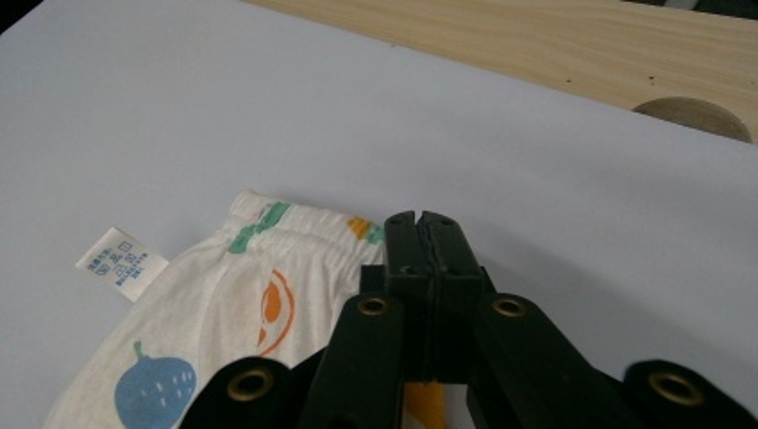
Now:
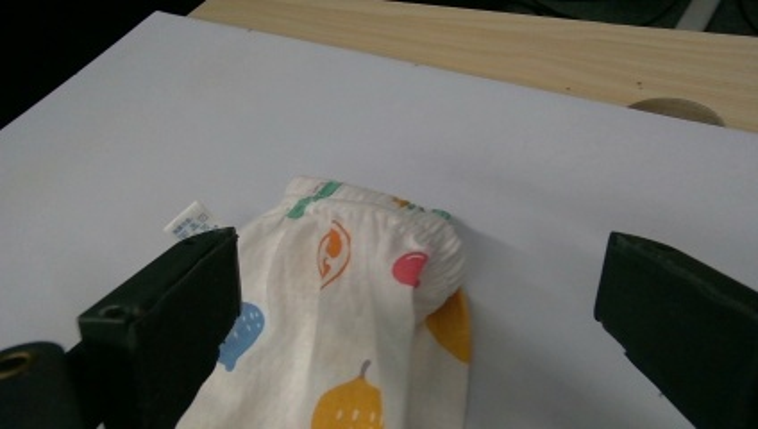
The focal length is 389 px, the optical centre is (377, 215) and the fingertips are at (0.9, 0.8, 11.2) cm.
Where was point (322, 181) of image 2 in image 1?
[269, 201]
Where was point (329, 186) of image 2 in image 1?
[276, 210]
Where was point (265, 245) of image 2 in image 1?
[203, 285]
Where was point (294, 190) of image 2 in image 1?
[238, 211]
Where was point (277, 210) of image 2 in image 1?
[218, 239]
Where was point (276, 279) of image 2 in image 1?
[209, 334]
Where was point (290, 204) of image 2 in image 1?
[232, 233]
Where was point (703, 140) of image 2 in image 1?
[719, 157]
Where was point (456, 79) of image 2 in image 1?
[438, 66]
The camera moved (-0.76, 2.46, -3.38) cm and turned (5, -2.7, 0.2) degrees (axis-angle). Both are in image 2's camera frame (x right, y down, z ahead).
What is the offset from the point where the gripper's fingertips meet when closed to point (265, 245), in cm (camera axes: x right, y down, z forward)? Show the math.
Match in image 1: (203, 285)
Lens distortion: small
With the camera's turn undone = (203, 285) rotated by (-5, 2.7, -0.2) degrees = (222, 320)
Parallax in y = 320 - 245 = 75 px
Pixels from centre = 320 - 215 = 105 px
Depth = (focal length × move down - pixels from centre × move ahead) / parallax = (389 × 2.46 - 105 × (-3.38)) / 75 = (956.94 - (-354.9)) / 75 = 1311.84 / 75 = 17.5 cm
Right of the camera = (x - centre x) × depth / focal length = (265 - 377) × 17.5 / 389 = -5.0 cm
Down from the camera = (y - centre y) × depth / focal length = (245 - 215) × 17.5 / 389 = 1.3 cm
From the fingertips = (right, down, depth) - fingertips = (-5.0, 1.3, 17.5) - (0.9, 0.8, 11.2) = (-5.9, 0.5, 6.3) cm
Between the fingers? no
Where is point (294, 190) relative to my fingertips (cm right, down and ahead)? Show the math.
Match in image 1: (238, 211)
Lens distortion: small
With the camera's turn undone = (238, 211) rotated by (-5, 2.7, -0.2) degrees = (258, 245)
Parallax in y = 245 - 190 = 55 px
Pixels from centre = 245 - 215 = 30 px
Depth = (focal length × move down - pixels from centre × move ahead) / parallax = (389 × 2.46 - 30 × (-3.38)) / 55 = (956.94 - (-101.4)) / 55 = 1058.34 / 55 = 19.2 cm
Right of the camera = (x - centre x) × depth / focal length = (294 - 377) × 19.2 / 389 = -4.1 cm
Down from the camera = (y - centre y) × depth / focal length = (190 - 215) × 19.2 / 389 = -1.2 cm
From the fingertips = (right, down, depth) - fingertips = (-4.1, -1.2, 19.2) - (0.9, 0.8, 11.2) = (-5.0, -2.0, 8.0) cm
Between the fingers? no
